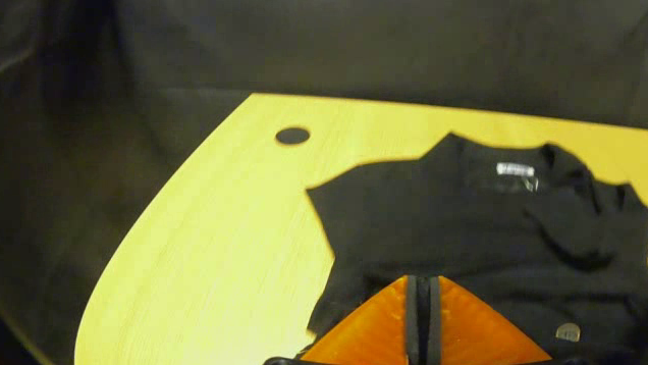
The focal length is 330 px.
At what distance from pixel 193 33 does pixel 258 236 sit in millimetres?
526

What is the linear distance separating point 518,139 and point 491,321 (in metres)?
0.40

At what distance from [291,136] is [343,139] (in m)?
0.08

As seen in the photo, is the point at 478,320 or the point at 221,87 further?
the point at 221,87

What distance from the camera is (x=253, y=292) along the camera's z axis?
10.46 inches

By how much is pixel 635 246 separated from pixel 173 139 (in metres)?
0.97

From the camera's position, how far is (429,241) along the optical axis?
0.25m

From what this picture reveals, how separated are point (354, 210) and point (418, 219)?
6.3 centimetres

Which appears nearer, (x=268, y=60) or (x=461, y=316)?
(x=461, y=316)

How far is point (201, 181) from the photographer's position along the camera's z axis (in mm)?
390

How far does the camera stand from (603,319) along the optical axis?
163 mm

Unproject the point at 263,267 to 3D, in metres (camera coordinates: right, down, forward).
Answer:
(-0.059, 0.087, 0.285)

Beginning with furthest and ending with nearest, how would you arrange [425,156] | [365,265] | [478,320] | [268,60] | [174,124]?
[174,124], [268,60], [425,156], [365,265], [478,320]

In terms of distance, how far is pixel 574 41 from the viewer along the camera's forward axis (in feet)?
1.33

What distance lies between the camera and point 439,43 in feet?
1.62

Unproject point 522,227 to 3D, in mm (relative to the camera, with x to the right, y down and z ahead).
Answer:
(169, 51, 243)

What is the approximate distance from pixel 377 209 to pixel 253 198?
14.2 centimetres

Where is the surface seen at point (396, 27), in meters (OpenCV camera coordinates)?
(0.112, -0.306, 0.493)

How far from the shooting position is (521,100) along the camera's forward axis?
1.705ft

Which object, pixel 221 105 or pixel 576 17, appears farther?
pixel 221 105

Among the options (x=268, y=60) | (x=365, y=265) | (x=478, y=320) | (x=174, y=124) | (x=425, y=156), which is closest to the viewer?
(x=478, y=320)

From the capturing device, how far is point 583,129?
0.40 m

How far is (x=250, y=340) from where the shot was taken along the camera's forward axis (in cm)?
22.8
